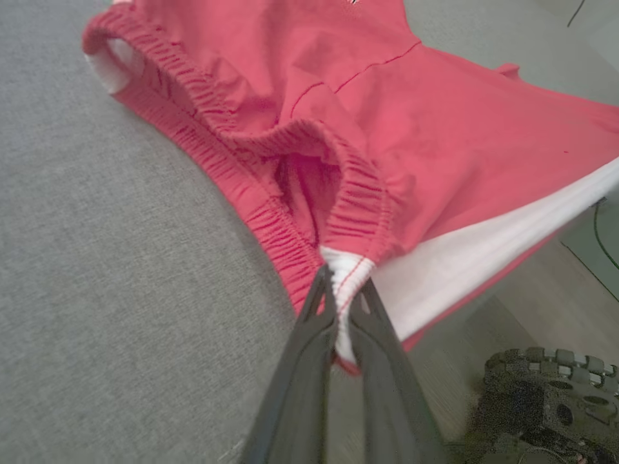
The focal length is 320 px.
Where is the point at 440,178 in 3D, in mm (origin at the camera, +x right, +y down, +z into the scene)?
(74, -31, 173)

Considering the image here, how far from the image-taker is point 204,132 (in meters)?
0.164

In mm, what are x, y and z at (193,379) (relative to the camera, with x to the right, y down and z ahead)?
(-48, 61, 135)

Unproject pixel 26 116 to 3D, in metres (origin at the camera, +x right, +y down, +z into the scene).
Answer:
(-0.134, -0.055, 0.155)

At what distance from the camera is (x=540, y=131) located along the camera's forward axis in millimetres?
217

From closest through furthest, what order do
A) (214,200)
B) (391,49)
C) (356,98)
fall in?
(214,200) < (356,98) < (391,49)

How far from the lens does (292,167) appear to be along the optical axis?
0.163 m

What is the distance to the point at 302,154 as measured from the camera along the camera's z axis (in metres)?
0.163

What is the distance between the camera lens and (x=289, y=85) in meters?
0.185

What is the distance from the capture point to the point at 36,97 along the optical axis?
0.161m

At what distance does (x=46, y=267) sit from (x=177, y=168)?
6.7cm

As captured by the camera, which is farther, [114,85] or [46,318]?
[114,85]

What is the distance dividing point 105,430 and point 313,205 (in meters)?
0.122

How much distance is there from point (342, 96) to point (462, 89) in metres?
0.103

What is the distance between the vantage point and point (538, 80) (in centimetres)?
29.6

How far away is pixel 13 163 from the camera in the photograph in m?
0.144

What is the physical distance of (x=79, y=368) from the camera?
0.125 metres

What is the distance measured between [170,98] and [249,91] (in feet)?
0.131

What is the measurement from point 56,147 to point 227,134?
0.078 metres

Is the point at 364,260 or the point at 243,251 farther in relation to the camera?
the point at 243,251

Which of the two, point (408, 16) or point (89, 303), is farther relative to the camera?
point (408, 16)

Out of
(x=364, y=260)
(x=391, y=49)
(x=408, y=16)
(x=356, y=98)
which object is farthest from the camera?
(x=408, y=16)

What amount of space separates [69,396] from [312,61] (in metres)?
0.212
